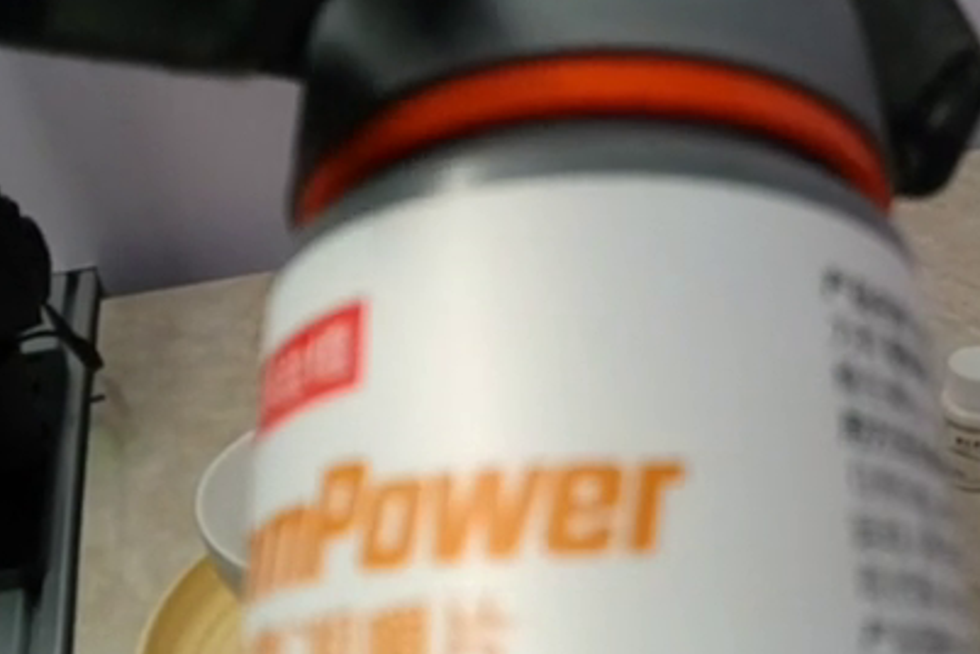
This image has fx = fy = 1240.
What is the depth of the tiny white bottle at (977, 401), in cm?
56.8
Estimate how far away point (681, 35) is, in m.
0.082
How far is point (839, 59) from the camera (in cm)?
9.0
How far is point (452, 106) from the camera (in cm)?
8.1
